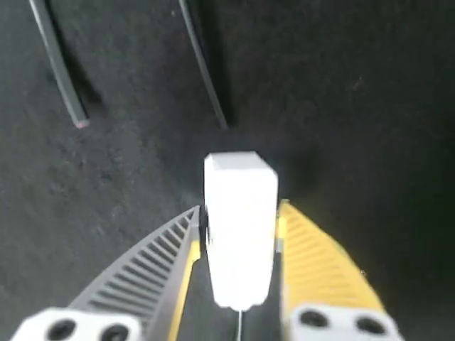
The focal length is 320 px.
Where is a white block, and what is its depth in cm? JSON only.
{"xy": [240, 184], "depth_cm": 10.0}
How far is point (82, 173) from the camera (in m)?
0.130
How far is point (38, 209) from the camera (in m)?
0.136
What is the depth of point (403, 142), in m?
0.120
